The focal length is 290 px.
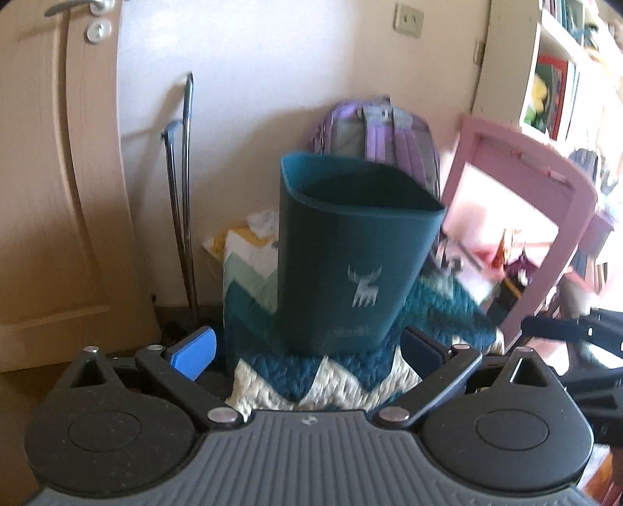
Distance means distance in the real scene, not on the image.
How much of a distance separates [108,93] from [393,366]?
30.37 inches

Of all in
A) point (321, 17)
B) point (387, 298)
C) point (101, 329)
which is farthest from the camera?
point (101, 329)

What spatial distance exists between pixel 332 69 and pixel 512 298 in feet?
3.200

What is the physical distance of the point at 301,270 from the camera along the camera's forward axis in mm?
376

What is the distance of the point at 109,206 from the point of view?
1.805 feet

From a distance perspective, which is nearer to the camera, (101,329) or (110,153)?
(110,153)

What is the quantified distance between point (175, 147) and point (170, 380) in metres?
0.658

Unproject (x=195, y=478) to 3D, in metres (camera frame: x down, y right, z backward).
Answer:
(0.041, -0.021, -0.040)

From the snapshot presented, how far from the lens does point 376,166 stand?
502 mm

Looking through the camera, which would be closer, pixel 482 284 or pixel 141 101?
pixel 141 101

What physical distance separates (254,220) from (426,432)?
0.752 m

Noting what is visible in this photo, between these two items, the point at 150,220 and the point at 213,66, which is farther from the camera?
the point at 150,220

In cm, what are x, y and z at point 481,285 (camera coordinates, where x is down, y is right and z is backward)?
(9.2, 60.9, -88.6)

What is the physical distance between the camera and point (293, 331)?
45.7 cm

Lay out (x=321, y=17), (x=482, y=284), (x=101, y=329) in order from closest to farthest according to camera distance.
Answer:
(x=321, y=17) < (x=101, y=329) < (x=482, y=284)

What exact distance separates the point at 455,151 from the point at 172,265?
0.952m

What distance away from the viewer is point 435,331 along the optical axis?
56.9cm

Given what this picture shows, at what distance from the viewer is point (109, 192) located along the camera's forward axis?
53.2 centimetres

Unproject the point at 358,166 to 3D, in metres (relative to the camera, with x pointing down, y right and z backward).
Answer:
(-0.170, 0.091, -0.504)

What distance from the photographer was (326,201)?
537mm

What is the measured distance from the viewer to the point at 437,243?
2.313ft

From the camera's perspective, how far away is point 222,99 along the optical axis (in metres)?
0.586

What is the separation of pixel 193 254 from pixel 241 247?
197mm
